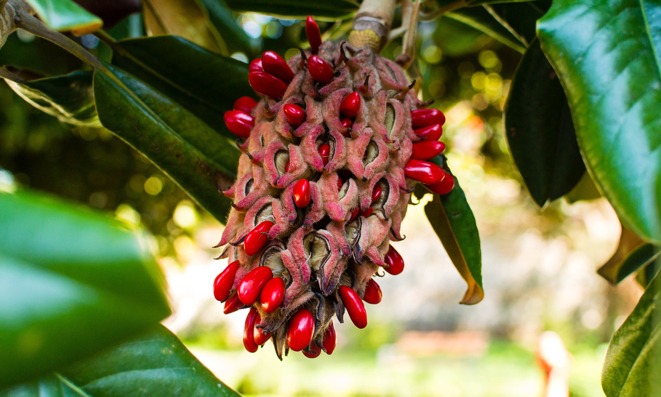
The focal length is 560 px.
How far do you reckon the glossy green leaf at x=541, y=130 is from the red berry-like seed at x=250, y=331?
Roughly 6.3 in in a straight line.
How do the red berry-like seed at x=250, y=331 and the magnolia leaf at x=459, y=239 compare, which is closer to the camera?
That would be the red berry-like seed.
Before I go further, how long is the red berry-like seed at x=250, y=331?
I make the red berry-like seed at x=250, y=331 about 0.5 in.
